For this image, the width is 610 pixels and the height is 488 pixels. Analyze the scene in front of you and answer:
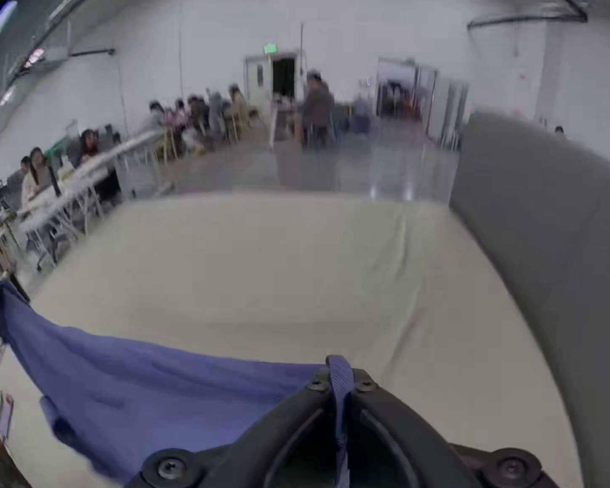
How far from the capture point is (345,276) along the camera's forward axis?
0.684 metres

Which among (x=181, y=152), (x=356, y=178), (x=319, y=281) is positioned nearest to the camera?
(x=319, y=281)

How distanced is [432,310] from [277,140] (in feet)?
14.473

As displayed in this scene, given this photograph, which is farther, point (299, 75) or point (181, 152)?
point (299, 75)

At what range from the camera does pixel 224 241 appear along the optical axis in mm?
862

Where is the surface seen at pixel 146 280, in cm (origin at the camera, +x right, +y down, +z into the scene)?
(-54.1, 10.7, 70.1)

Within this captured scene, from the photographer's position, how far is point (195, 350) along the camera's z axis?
49.6 centimetres

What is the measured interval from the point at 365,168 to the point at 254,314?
126.76 inches

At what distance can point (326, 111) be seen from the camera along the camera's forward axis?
338.6 centimetres

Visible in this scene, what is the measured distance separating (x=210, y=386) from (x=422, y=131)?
7619 millimetres

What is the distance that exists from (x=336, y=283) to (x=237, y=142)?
5185 millimetres

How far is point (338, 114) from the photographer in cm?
391.4

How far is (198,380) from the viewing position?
384mm

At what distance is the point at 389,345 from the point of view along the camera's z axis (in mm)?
488

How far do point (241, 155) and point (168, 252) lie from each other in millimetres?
3602

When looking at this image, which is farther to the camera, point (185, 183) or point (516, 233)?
point (185, 183)

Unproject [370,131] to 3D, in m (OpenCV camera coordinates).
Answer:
(1.493, -2.776, 5.287)

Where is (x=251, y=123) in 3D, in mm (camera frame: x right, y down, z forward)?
(-1400, -3013, 5489)

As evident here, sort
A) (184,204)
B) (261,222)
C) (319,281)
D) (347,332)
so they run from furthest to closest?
1. (184,204)
2. (261,222)
3. (319,281)
4. (347,332)

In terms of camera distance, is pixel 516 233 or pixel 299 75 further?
pixel 299 75

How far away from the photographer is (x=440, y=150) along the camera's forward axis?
4.888 m

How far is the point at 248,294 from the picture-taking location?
0.639m

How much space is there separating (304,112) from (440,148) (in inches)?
149.02
